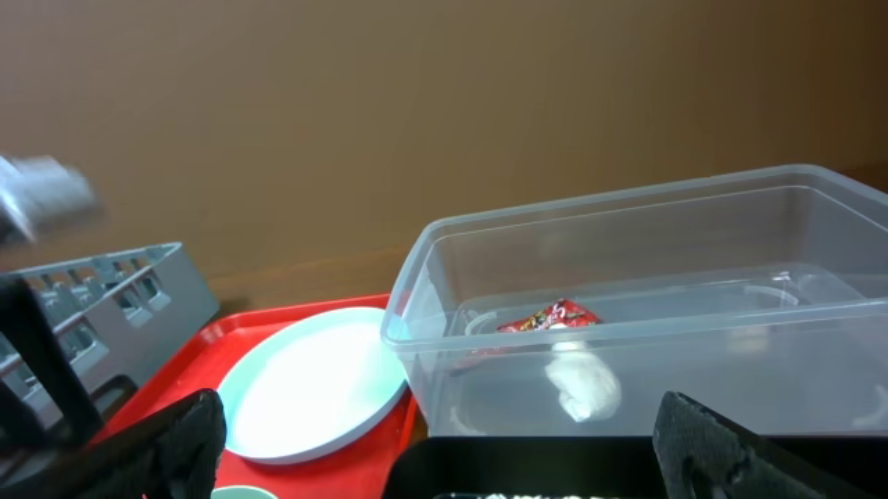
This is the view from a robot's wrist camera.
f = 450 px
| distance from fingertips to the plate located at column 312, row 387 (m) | 0.34 |
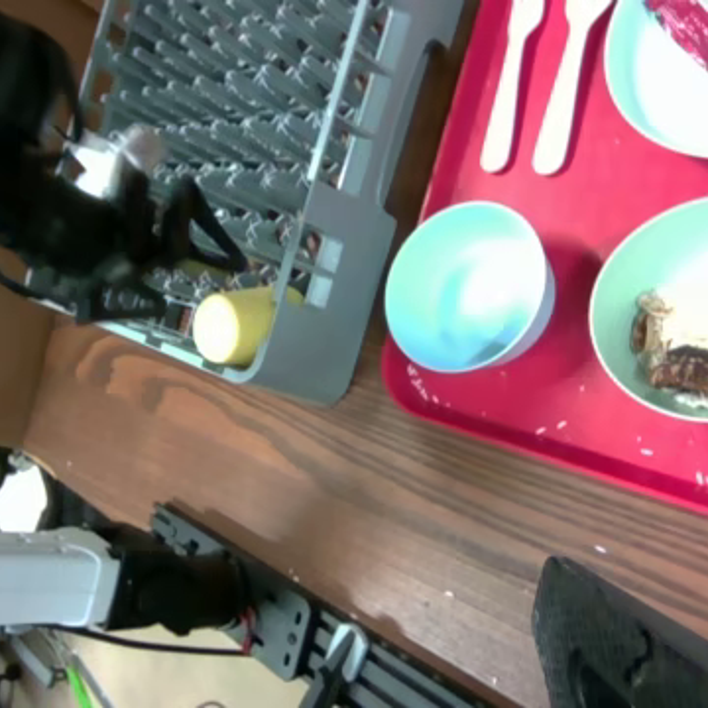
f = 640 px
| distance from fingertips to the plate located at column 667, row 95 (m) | 0.44 |
